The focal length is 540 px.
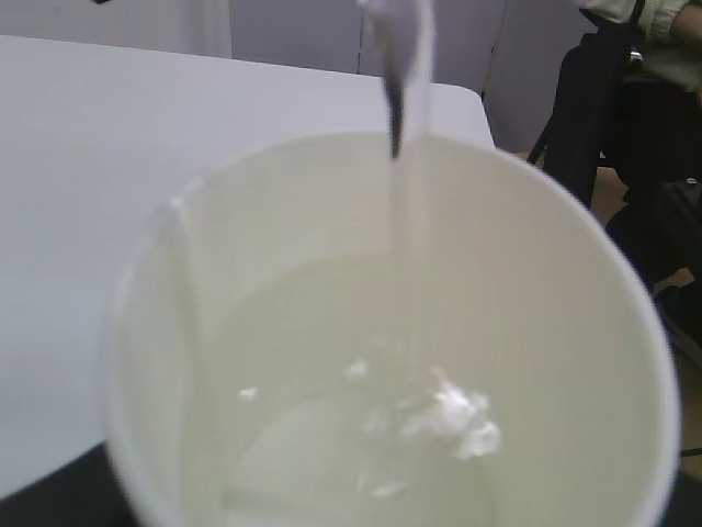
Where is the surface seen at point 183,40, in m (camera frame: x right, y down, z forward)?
(-0.411, -0.505, 1.336)

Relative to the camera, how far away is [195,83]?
56.3cm

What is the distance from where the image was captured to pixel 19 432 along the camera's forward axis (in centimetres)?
24.3

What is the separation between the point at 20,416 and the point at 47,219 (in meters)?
0.160

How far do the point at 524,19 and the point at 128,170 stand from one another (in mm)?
1592

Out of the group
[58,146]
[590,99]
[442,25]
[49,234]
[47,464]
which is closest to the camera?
[47,464]

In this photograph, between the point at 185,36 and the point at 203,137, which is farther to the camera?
the point at 185,36

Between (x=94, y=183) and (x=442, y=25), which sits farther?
(x=442, y=25)

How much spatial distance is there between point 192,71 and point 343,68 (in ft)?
4.081

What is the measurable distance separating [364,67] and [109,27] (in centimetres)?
92.9

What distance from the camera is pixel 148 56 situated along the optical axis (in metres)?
0.613

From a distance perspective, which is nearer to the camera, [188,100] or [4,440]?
[4,440]

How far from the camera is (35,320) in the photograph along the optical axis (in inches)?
11.61

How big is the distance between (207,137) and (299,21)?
1.295m

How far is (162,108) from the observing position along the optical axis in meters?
0.513

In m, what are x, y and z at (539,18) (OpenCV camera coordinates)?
(0.577, -0.698, 1.671)

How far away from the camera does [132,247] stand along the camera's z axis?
13.72 inches

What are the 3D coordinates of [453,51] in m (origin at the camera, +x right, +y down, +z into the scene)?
(0.336, -0.638, 1.780)

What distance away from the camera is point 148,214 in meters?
0.377

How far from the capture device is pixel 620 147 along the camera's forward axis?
1.252 m

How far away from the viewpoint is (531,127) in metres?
1.898

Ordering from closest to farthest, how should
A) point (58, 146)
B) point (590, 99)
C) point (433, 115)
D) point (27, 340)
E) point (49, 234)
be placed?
1. point (27, 340)
2. point (49, 234)
3. point (58, 146)
4. point (433, 115)
5. point (590, 99)

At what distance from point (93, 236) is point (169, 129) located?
15.9 centimetres
